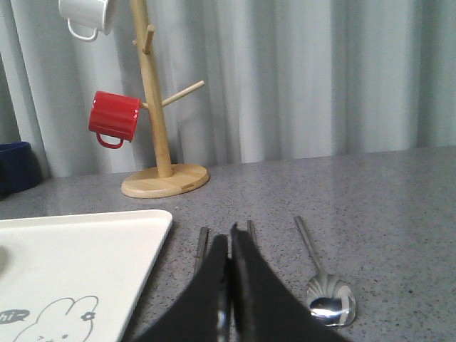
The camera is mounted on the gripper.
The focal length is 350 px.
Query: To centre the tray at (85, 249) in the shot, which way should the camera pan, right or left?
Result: left
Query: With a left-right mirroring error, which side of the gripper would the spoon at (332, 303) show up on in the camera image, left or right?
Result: left
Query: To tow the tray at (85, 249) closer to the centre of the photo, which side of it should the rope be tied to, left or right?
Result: right
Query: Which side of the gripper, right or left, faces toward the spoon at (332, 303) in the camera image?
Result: right
